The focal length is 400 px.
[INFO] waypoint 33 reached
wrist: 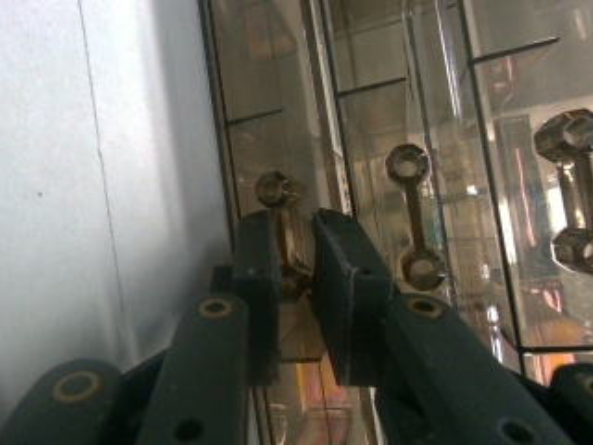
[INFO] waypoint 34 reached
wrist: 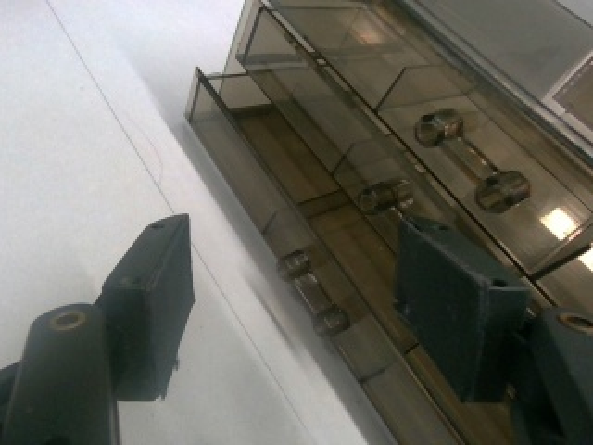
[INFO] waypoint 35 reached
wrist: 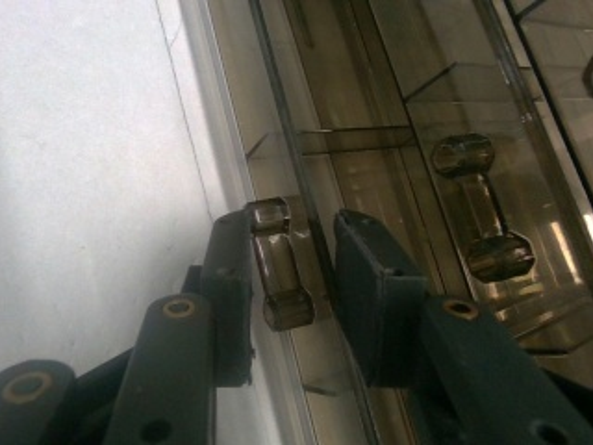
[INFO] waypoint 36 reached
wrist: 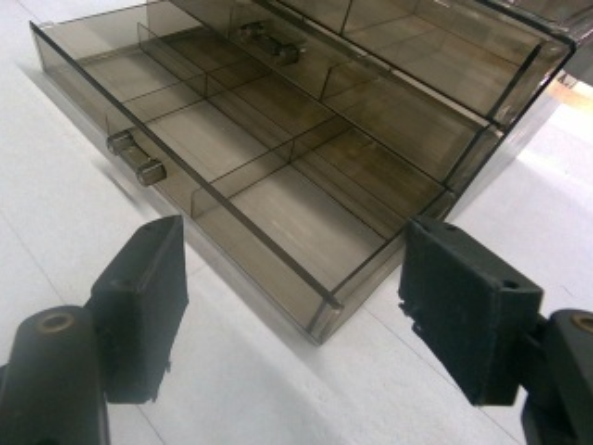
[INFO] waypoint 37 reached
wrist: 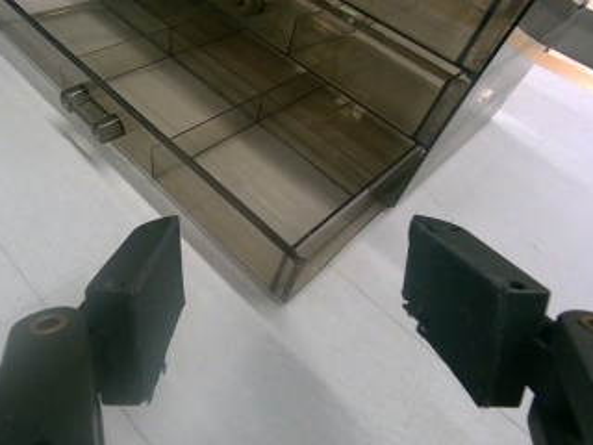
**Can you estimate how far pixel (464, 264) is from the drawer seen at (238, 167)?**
13.3cm

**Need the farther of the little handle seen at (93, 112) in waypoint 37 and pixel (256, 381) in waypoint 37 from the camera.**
The little handle seen at (93, 112) in waypoint 37

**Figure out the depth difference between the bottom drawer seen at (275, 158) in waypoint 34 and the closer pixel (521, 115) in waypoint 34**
7.8cm

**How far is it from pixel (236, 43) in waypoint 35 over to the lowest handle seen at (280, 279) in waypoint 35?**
8.1cm

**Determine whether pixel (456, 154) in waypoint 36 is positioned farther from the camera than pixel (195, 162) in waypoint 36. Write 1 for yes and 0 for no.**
0

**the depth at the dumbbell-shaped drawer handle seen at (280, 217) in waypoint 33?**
9.9cm

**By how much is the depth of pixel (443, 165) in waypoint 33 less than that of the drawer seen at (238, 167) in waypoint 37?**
8.7cm

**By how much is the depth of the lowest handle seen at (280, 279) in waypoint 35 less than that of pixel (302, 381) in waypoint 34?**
5.8cm

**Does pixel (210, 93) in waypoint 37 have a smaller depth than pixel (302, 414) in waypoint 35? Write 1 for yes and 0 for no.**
0

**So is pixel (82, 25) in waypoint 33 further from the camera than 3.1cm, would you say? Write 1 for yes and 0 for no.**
1

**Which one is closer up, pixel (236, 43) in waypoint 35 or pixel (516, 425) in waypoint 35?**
Pixel (516, 425) in waypoint 35

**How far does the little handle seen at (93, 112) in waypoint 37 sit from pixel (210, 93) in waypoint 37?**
7.2cm

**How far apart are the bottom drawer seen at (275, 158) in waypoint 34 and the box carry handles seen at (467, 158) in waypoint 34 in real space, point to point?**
9.1cm

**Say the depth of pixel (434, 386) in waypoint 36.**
16.0cm

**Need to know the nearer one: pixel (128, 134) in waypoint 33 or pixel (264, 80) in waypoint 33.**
Pixel (128, 134) in waypoint 33

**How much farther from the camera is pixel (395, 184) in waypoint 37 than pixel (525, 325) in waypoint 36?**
11.7cm

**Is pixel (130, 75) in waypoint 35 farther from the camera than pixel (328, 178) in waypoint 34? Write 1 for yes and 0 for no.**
0

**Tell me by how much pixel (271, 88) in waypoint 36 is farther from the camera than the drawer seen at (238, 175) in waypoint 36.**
6.5cm

